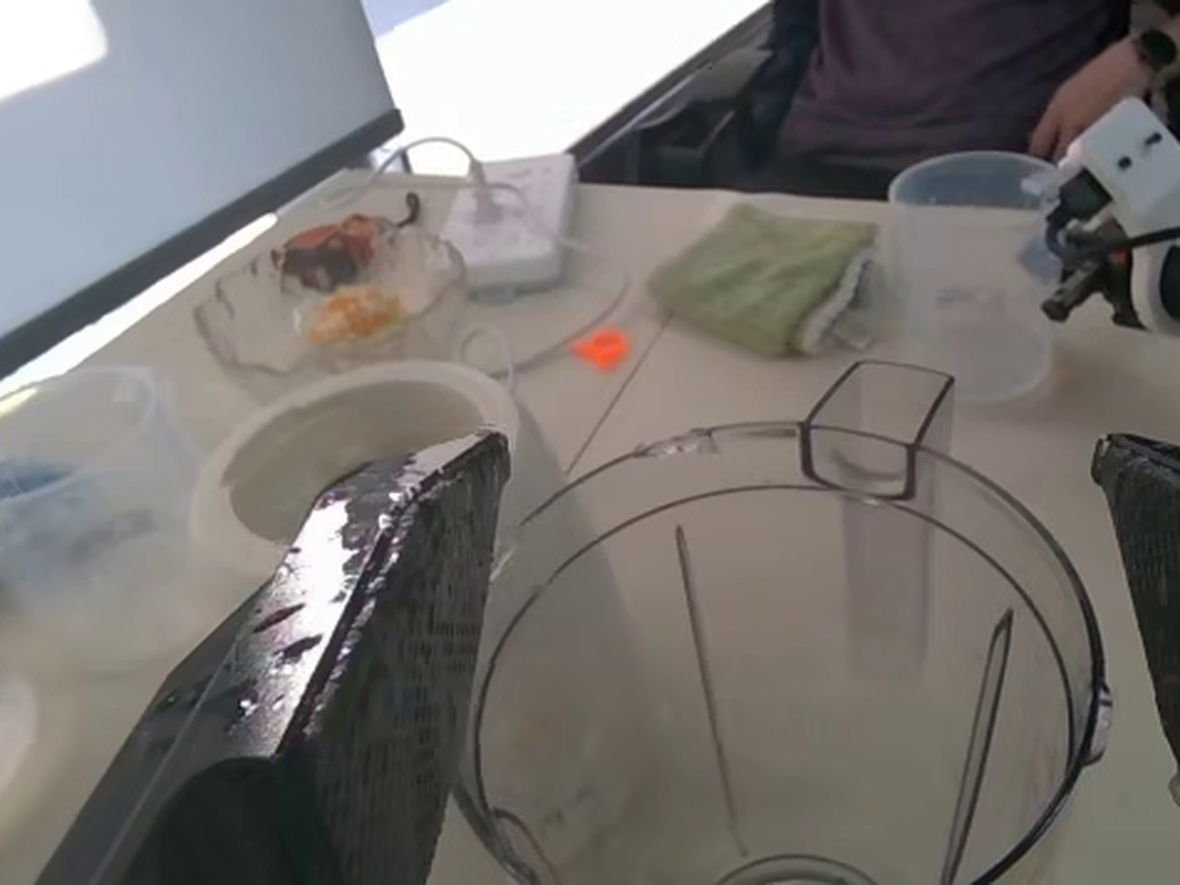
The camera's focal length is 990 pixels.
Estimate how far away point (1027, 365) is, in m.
0.557
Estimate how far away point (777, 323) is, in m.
0.594
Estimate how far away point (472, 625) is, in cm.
8.8
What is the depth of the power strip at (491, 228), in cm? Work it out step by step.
Real size ≈ 9.2 cm
Edge pixels: (442, 234), (570, 220)
Apparent size = √((570 − 442)² + (234 − 220)²) = 129 px
Depth = focal length × real size ÷ apparent size = 990 × 9.2 ÷ 129 = 70.6 cm
